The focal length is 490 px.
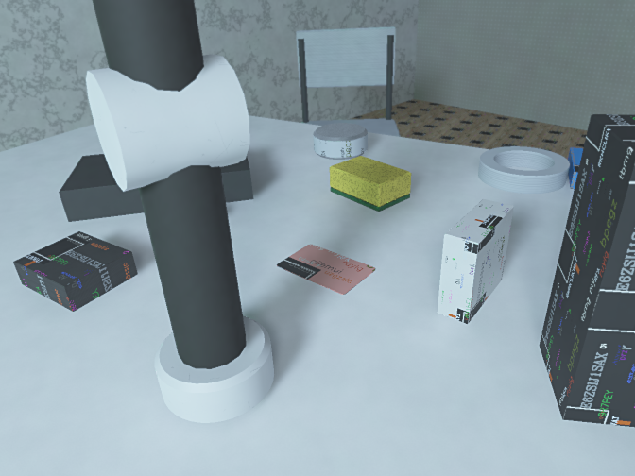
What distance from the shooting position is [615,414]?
1.001ft

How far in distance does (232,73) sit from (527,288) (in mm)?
326

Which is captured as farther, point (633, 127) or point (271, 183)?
point (271, 183)

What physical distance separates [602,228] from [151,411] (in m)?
0.30

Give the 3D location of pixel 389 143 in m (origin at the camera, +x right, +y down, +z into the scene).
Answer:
(0.119, -0.157, 0.813)

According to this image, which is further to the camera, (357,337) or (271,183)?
(271,183)

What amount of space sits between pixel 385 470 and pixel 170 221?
0.624ft

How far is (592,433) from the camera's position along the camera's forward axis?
30.6 centimetres

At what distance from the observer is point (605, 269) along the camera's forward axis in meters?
0.26

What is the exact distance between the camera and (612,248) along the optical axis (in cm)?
25.3

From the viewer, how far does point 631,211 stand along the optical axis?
0.793 ft

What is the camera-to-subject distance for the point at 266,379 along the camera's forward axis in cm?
33.8

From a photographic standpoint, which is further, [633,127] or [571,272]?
[571,272]

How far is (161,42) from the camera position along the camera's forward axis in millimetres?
228

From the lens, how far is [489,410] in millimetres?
325

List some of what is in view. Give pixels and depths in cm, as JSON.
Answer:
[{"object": "sponge", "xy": [370, 182], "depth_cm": 58.3}]

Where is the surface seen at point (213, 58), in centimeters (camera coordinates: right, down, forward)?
(-5.5, -9.4, 25.9)

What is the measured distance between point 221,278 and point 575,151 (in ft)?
1.89
